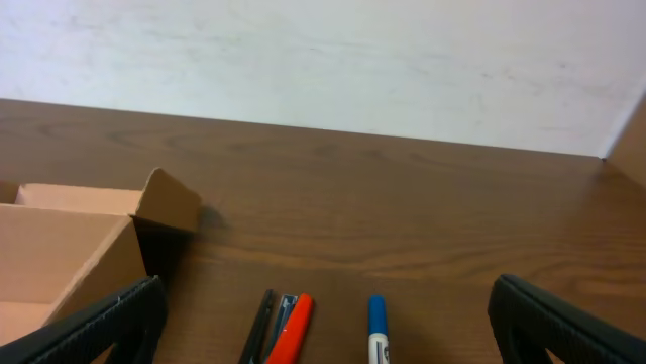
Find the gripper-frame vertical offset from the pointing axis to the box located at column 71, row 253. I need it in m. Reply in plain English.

Go 0.074 meters down.

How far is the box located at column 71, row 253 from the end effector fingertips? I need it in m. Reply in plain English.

0.228 meters, roughly.

